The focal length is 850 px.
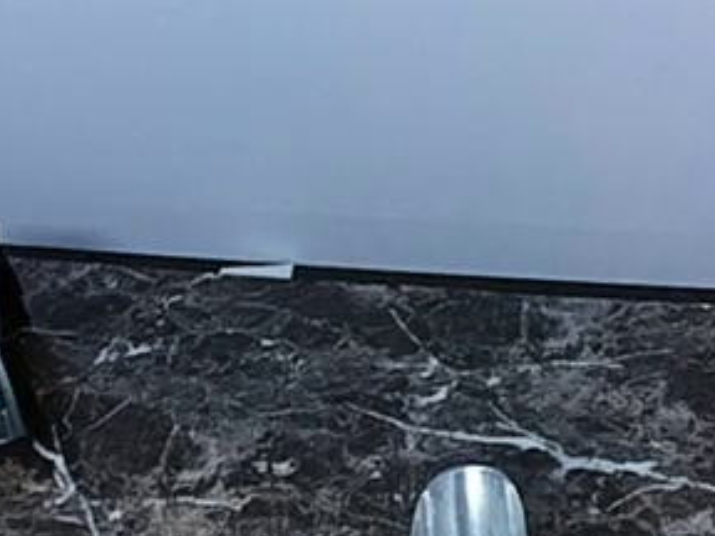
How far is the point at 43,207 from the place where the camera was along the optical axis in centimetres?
70.8

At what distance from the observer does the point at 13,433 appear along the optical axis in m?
0.511

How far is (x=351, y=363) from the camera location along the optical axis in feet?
1.867

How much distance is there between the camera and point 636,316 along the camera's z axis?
1.862 ft

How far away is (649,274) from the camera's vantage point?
0.604 metres

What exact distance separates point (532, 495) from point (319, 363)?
0.572 feet

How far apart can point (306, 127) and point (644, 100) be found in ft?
0.765

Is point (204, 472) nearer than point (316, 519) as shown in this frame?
No

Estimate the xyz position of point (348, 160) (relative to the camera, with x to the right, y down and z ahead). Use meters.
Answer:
(-0.006, -0.077, 0.603)

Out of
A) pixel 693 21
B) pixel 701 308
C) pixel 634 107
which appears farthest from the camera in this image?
pixel 701 308

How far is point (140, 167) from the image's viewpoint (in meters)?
0.653

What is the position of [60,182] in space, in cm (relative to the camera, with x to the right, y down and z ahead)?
(-24.9, -7.0, 68.3)

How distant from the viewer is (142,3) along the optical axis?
56.0 centimetres

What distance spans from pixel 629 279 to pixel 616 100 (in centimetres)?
14.9

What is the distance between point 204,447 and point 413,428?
0.436 ft

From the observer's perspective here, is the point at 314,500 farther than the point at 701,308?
No

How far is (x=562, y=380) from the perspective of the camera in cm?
53.4

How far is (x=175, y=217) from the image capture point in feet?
2.225

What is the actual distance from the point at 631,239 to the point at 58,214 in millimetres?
473

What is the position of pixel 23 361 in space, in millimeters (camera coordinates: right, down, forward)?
(-243, 68, 585)

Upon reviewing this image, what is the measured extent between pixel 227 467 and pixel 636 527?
247mm

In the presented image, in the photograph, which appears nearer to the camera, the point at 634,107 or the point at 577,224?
the point at 634,107

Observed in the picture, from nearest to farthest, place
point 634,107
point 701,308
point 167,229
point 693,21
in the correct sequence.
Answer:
point 693,21, point 634,107, point 701,308, point 167,229
